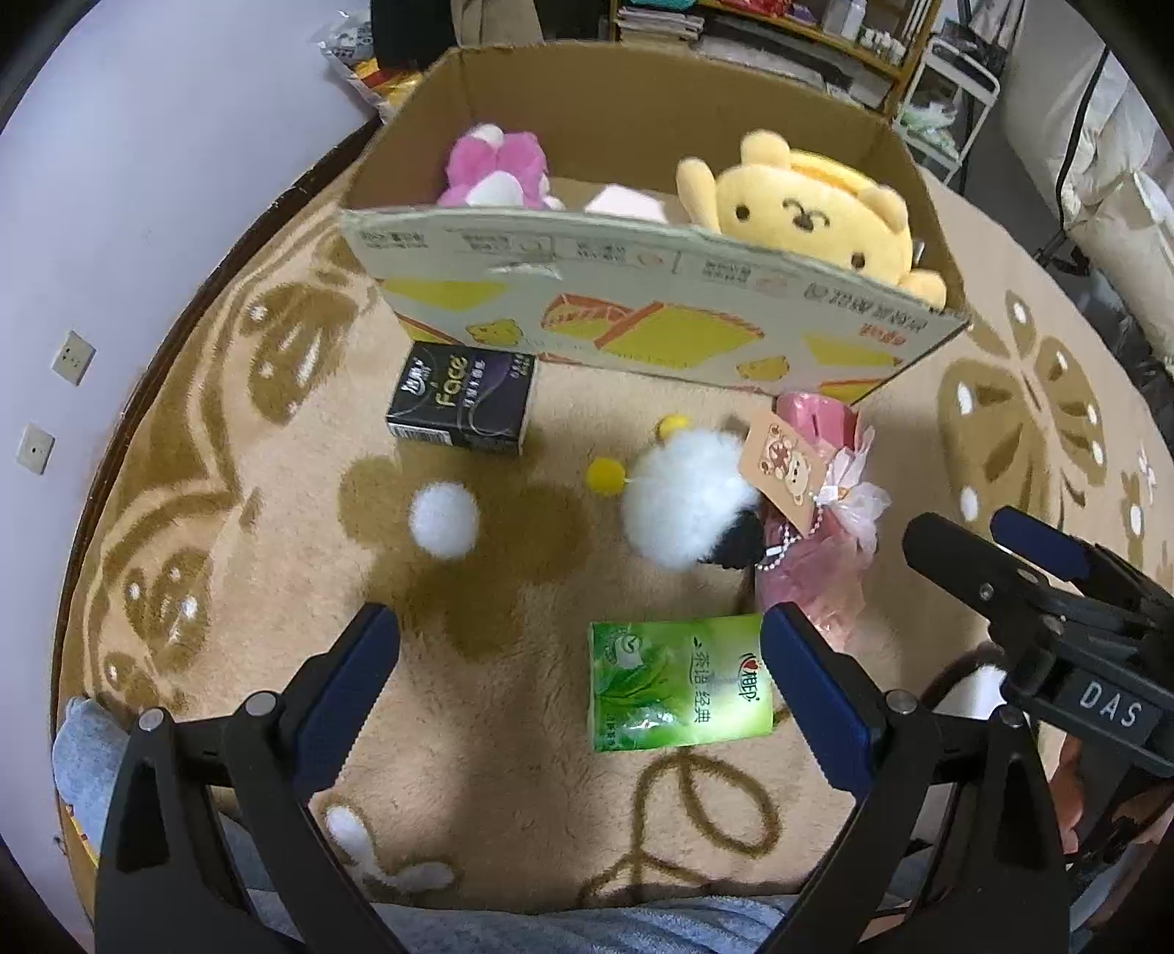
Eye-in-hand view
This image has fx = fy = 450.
* **the small white fluffy toy at pixel 687,492 measured width (centimetres):** 6
* **the yellow bear plush at pixel 805,203 camera depth (centimetres):** 13
